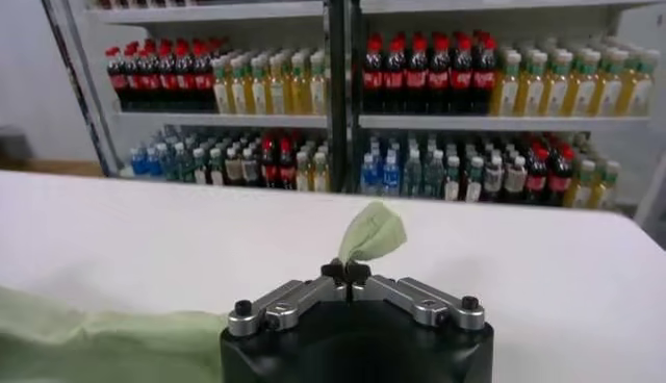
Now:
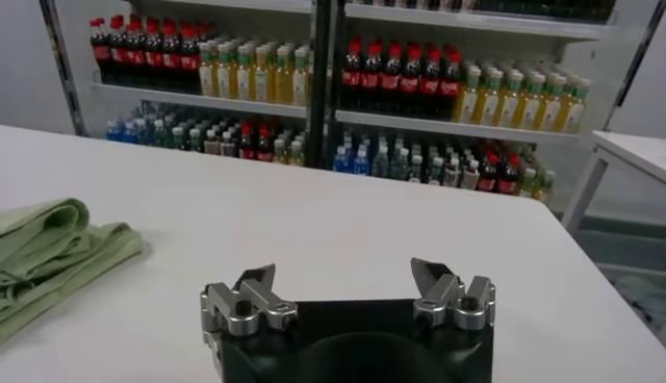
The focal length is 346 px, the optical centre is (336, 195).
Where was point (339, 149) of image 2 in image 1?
[366, 157]
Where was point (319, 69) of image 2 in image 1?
[338, 73]
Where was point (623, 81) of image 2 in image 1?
out of view
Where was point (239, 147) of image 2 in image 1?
[261, 163]
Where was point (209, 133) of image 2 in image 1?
[230, 152]
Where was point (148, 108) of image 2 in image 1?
[170, 131]
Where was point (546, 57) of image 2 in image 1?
[597, 31]
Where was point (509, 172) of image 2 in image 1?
[562, 167]
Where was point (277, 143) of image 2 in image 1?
[299, 156]
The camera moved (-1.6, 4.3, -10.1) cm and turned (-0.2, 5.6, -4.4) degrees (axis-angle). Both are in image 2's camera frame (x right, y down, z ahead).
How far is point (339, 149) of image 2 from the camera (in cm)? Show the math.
Match in image 1: (366, 157)
Lens distortion: small
Corrected for the turn = (366, 157) rotated by (0.2, -5.6, 4.4) degrees = (335, 157)
Parallax in y = 157 - 149 = 8 px, too small to triangulate
Estimated depth ~ 139.0 cm
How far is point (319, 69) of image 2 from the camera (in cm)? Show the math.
Match in image 1: (338, 73)
Lens distortion: small
Corrected for the turn = (338, 73) rotated by (0.2, -5.6, 4.4) degrees = (314, 70)
Parallax in x = 314 - 319 = -5 px, too small to triangulate
Estimated depth ~ 117.1 cm
